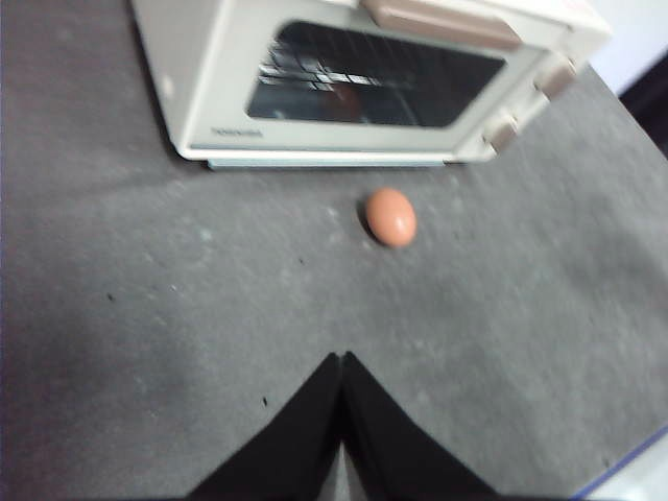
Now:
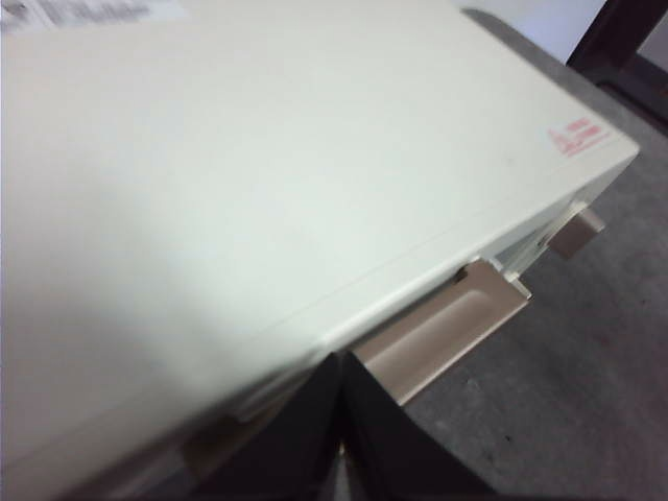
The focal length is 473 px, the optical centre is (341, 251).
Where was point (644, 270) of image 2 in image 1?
[605, 205]
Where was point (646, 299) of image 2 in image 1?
[599, 219]
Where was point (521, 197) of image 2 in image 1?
[534, 0]
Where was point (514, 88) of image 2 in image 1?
out of view
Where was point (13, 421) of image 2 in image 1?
out of view
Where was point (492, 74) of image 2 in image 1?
out of view
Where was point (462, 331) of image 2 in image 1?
[485, 25]
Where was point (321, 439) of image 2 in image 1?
on the gripper
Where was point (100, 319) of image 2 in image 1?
out of view
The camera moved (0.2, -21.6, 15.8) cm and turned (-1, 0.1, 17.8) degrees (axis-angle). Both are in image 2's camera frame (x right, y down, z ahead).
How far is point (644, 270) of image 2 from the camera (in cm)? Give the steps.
Match in image 1: (605, 205)
Lens distortion: small
With the camera's turn undone = (605, 205) rotated by (1, -0.1, -17.8) degrees = (577, 118)
Parallax in y = 118 - 270 = -152 px
Pixels from centre = 118 - 251 = -133 px
Depth = (focal length * move down - pixels from centre * move ahead) / parallax = (473 * (-21.6) - (-133) * 15.8) / (-152) = (-10216.8 - (-2101.4)) / (-152) = -8115.4 / (-152) = 53.4 cm
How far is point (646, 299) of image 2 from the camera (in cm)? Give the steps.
Match in image 1: (599, 219)
Lens distortion: small
With the camera's turn undone = (599, 219) rotated by (1, -0.1, -17.8) degrees = (575, 133)
Parallax in y = 133 - 299 = -166 px
Pixels from centre = 133 - 251 = -118 px
Depth = (focal length * move down - pixels from centre * move ahead) / parallax = (473 * (-21.6) - (-118) * 15.8) / (-166) = (-10216.8 - (-1864.4)) / (-166) = -8352.4 / (-166) = 50.3 cm
